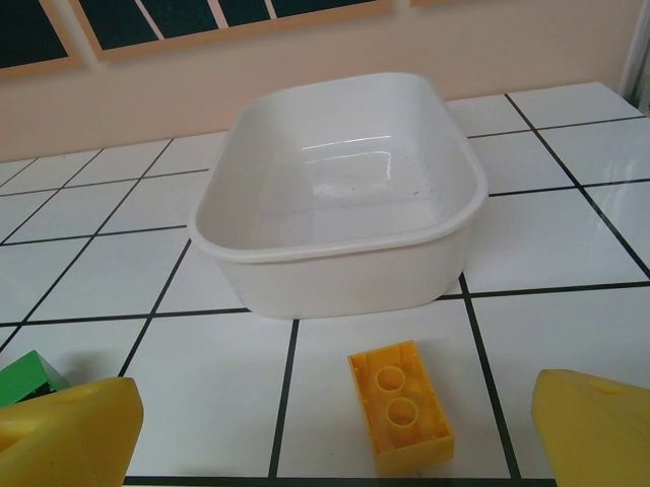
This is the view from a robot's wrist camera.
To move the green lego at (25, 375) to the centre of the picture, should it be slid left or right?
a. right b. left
a
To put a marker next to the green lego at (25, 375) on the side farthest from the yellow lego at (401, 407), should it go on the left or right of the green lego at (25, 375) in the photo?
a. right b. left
b
